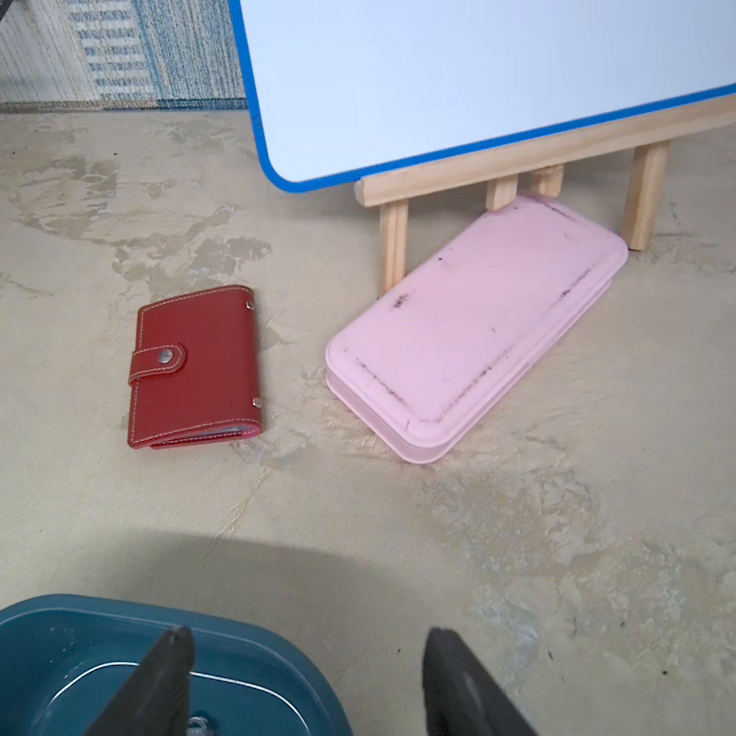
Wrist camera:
In the image from the wrist camera, what shift lines the gripper up on the whiteboard @ (380, 85)? Answer in a sentence.
Answer: 36mm to the right and 119mm up should do it.
Along the tool's pointing axis, how far past the tip is the whiteboard @ (380, 85)? Tell me briefly.
Answer: Approximately 220mm.
How far past the fingertips, in the pointing direction, is the pink case @ (447, 341)? Tell me briefly.
Answer: Around 190mm forward.
For this frame, decide whether the end effector is aligned with the pink case @ (447, 341) to within 49mm.
Answer: No.
Which direction and how far sideways to align the fingertips with the red wallet @ (196, 391)? Tell me briefly.
Answer: Close to 70mm to the left.
With 100mm more along my pointing direction, would I still be short of the red wallet @ (196, 391)?
Answer: Yes.
